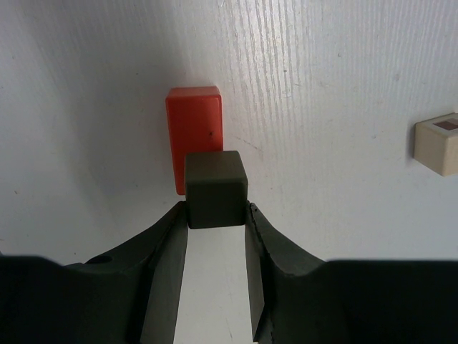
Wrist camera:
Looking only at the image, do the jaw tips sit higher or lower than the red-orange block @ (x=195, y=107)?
lower

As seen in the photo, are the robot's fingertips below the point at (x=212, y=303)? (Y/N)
N

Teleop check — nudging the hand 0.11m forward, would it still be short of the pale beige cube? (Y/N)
N

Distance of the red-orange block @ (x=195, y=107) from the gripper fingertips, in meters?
~0.054m

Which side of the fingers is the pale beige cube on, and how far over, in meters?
right 0.141m

